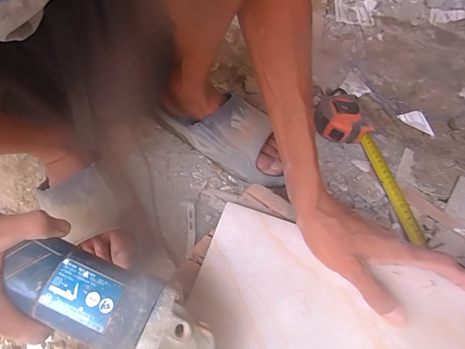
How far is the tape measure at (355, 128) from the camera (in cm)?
47.3
